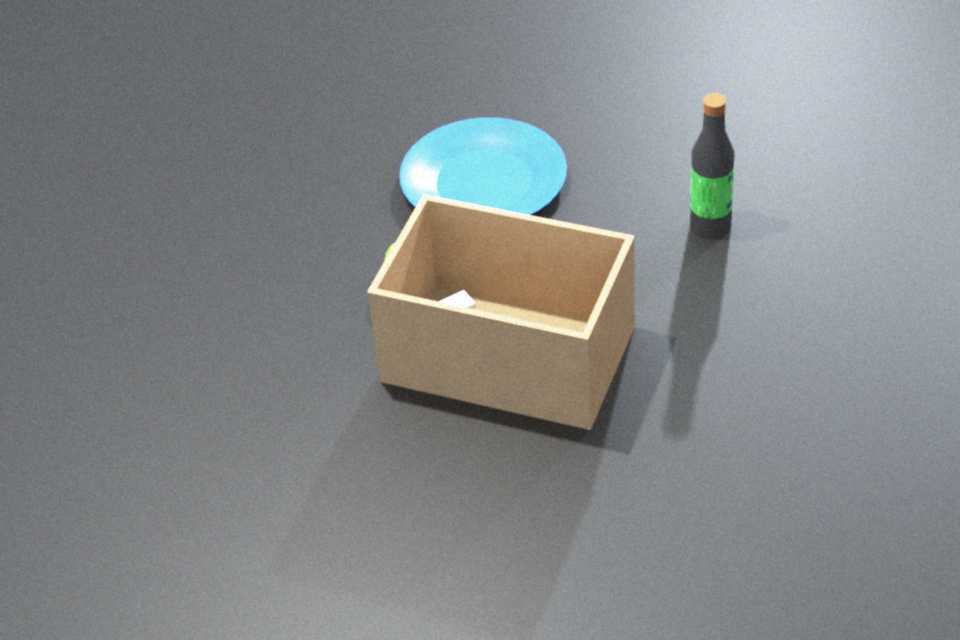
Q: What's the camera depth reading for the bottle at pixel (712, 174)?
1. 264 cm
2. 74 cm
3. 140 cm
A: 1
Q: What's nearer the camera in this picture, pixel (361, 160) or pixel (583, 389)?
1. pixel (361, 160)
2. pixel (583, 389)
A: 2
Q: Need depth of the plate at pixel (486, 165) from the camera.
1. 624 cm
2. 287 cm
A: 2
